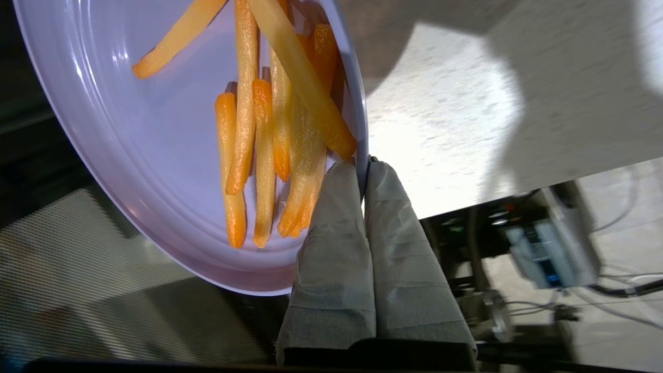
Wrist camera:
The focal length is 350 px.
The camera sees the point at [434, 158] at a depth of 11 inches.
From the camera's viewpoint, the farther of the point at [118, 106] and the point at [380, 66] is the point at [380, 66].
The straight-line distance between the point at [118, 106] and the point at [630, 71] is 11 inches.
Looking through the camera, the point at [617, 19] is about 7 inches away.
The point at [563, 35] has a depth from the camera of 8 inches.
Measured from the camera, the point at [630, 71] is 8 inches away.
